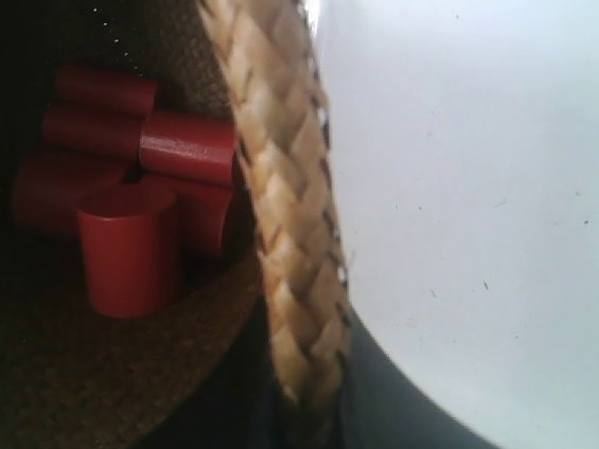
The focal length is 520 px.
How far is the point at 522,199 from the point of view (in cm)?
33.9

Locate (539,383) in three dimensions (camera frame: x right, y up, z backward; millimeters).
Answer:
(149, -99, -334)

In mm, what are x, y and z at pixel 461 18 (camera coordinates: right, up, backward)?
(108, 137, -345)

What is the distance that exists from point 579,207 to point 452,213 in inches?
3.23

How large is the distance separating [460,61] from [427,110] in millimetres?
40

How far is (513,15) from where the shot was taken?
1.137ft

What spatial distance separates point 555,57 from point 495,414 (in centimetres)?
23.4

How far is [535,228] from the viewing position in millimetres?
339

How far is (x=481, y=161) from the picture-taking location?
13.38 inches

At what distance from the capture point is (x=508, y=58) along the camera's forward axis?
34.4cm

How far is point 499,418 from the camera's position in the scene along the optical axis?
33.3 centimetres

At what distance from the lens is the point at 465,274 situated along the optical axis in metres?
0.336

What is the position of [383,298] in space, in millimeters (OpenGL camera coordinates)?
(53, -47, -334)

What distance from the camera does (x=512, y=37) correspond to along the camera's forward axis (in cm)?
34.6

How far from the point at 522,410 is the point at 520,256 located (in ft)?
0.311

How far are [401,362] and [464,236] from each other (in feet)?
0.293

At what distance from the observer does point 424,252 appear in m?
0.336

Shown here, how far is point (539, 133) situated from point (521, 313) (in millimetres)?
117
